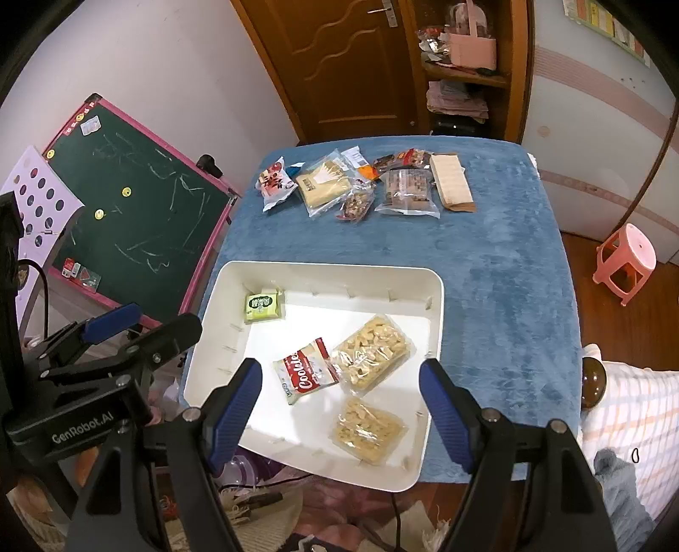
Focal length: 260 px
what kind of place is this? A room in a home
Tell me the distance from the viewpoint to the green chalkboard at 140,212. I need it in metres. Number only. 0.555
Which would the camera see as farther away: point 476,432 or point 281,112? point 281,112
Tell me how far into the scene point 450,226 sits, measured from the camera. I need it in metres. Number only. 0.392
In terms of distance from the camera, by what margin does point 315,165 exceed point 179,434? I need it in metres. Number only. 0.451
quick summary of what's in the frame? A robot's arms are positioned around a white bin holding a few packaged snacks, with more packages on the blue-covered table behind it.
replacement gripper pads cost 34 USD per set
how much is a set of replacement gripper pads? A set costs 34 USD.
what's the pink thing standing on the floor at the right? It's a small plastic stool.
